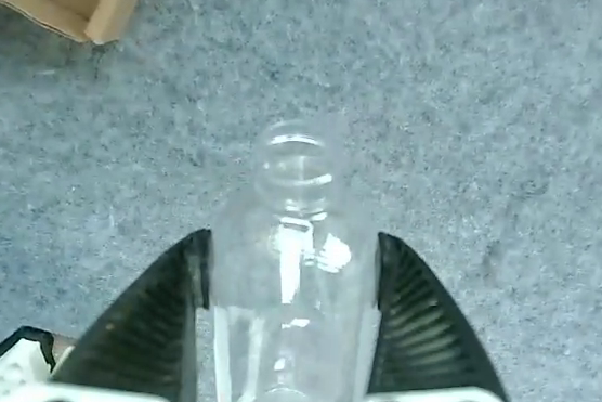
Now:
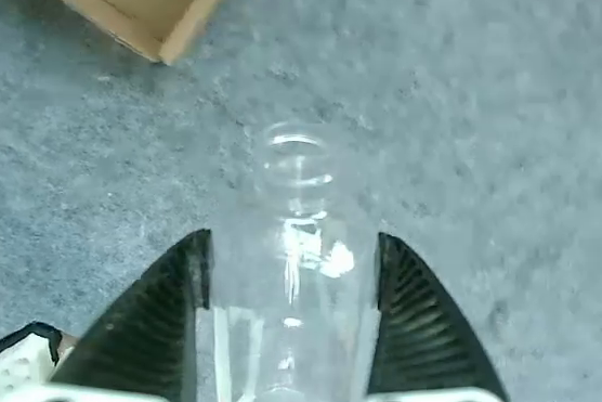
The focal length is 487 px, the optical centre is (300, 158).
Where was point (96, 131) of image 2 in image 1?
[49, 127]
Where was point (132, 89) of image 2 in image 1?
[78, 79]
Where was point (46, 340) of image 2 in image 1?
[36, 344]
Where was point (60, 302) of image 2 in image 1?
[42, 303]
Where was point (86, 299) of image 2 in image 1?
[68, 297]
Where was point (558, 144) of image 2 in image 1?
[525, 75]
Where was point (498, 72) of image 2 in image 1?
[451, 8]
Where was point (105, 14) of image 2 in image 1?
[30, 2]
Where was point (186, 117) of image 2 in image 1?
[137, 100]
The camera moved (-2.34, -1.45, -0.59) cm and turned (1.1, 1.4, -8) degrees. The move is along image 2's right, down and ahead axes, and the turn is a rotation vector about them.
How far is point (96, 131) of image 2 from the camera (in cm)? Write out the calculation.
Same point in image 1: (49, 127)
Lens distortion: small
With the camera's turn undone = (49, 127) rotated by (-1.1, -1.4, 8) degrees = (40, 100)
Parallax in x = 40 - 96 = -56 px
Pixels from centre = 40 - 300 = -260 px
Depth = (focal length * move right - pixels from centre * move ahead) / parallax = (487 * (-2.34) - (-260) * (-0.59)) / (-56) = (-1139.58 - 153.4) / (-56) = -1292.98 / (-56) = 23.1 cm
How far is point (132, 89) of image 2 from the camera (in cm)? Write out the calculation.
Same point in image 1: (78, 79)
Lens distortion: small
With the camera's turn undone = (78, 79) rotated by (-1.1, -1.4, 8) degrees = (77, 57)
Parallax in x = 77 - 132 = -55 px
Pixels from centre = 77 - 300 = -223 px
Depth = (focal length * move right - pixels from centre * move ahead) / parallax = (487 * (-2.34) - (-223) * (-0.59)) / (-55) = (-1139.58 - 131.57) / (-55) = -1271.15 / (-55) = 23.1 cm
